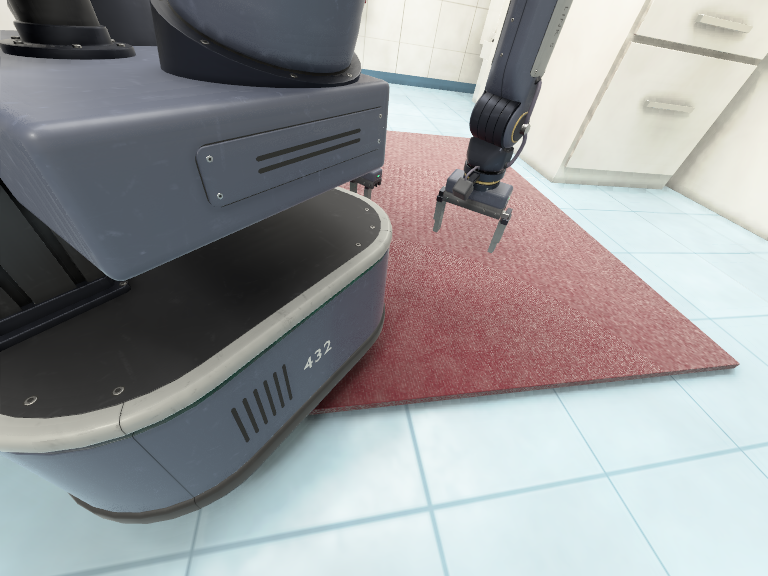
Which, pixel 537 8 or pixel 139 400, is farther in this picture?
pixel 537 8

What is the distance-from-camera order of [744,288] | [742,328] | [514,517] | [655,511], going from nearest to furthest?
[514,517], [655,511], [742,328], [744,288]

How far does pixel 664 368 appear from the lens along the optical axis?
65.6 centimetres

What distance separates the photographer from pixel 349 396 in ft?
1.69

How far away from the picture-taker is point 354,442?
48.5 centimetres

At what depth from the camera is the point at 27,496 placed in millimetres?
386

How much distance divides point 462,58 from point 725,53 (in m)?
2.04

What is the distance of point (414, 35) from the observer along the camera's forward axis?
2.60 m

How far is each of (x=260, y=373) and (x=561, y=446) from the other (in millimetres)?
512

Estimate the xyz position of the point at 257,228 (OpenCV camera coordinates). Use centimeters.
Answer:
(-16.8, -7.9, 41.1)

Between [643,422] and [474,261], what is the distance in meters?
0.49

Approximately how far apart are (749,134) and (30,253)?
2.25 meters

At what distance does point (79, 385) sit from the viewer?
22.9 cm

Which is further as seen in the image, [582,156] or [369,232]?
[582,156]

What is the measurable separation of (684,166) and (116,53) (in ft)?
7.33

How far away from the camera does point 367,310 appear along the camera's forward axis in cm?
44.5

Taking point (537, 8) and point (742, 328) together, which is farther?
point (742, 328)

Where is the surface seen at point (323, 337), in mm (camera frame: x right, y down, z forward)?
(-72, 59, 370)

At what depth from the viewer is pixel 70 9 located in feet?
0.80

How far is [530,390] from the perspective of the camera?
1.935ft

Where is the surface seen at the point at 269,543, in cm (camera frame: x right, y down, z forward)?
(-14.2, 31.6, 38.4)

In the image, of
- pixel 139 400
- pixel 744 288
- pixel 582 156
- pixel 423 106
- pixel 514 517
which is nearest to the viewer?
pixel 139 400

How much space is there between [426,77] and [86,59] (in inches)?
124.17
